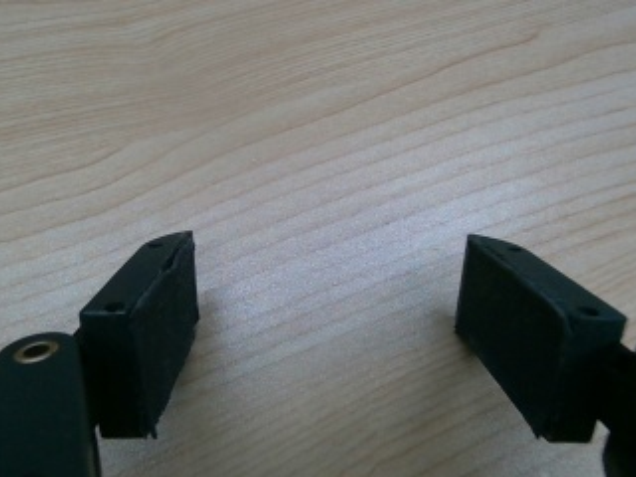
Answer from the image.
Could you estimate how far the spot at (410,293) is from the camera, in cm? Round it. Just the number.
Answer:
11
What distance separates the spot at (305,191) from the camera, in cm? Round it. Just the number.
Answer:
13
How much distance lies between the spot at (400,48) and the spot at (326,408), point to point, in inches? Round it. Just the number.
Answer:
5
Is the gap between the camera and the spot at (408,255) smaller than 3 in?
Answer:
No
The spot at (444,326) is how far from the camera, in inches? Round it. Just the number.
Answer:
4
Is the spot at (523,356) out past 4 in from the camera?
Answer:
No
